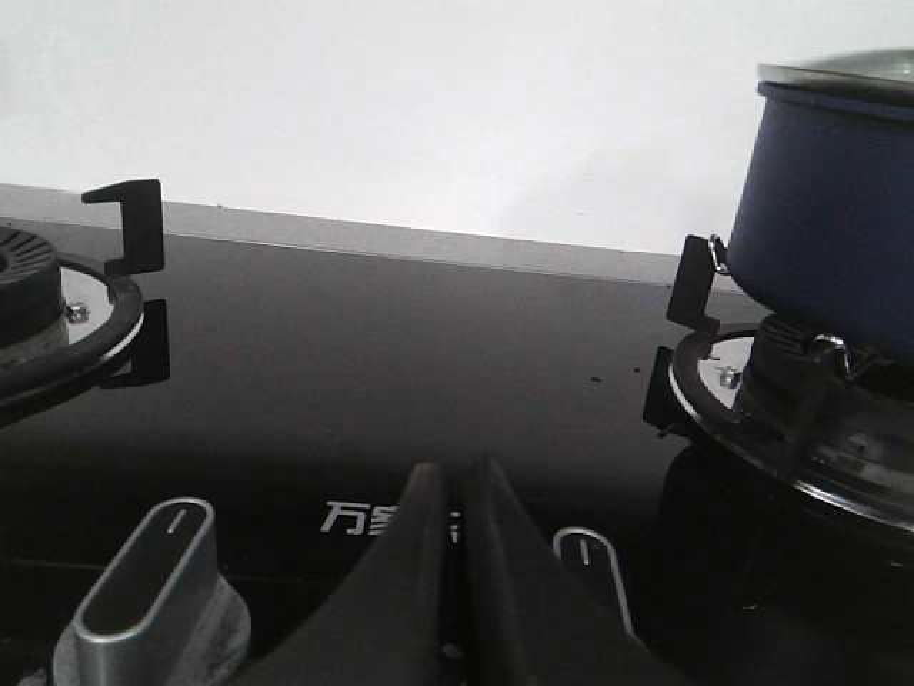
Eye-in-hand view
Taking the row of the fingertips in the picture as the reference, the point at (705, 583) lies below it.
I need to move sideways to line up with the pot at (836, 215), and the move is 141 millimeters right.
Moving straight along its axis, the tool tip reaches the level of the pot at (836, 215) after 156 millimeters.
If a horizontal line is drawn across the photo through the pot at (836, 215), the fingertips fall below it.
